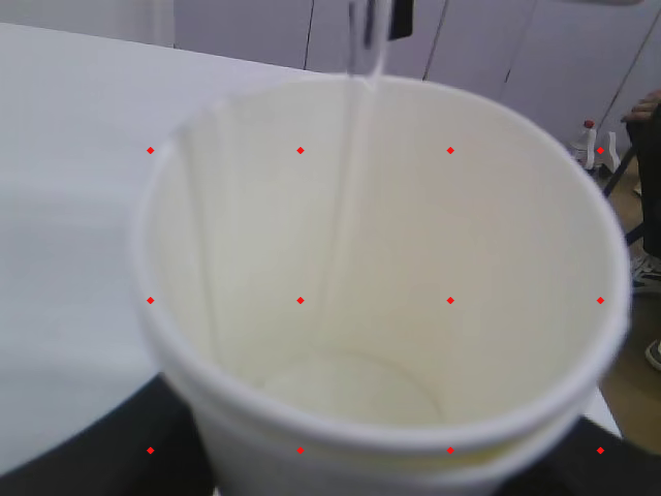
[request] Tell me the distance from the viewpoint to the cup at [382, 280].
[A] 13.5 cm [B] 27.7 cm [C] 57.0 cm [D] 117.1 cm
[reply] [A] 13.5 cm
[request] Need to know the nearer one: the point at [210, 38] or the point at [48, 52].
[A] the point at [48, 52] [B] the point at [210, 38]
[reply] [A] the point at [48, 52]
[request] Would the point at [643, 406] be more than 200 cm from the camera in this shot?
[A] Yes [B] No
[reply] [B] No
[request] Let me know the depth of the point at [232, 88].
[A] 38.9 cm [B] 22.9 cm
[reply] [A] 38.9 cm
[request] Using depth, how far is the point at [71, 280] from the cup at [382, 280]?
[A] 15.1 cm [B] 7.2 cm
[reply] [A] 15.1 cm
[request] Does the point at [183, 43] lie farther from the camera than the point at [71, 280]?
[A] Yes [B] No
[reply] [A] Yes
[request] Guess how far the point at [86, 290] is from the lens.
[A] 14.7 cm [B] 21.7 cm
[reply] [B] 21.7 cm
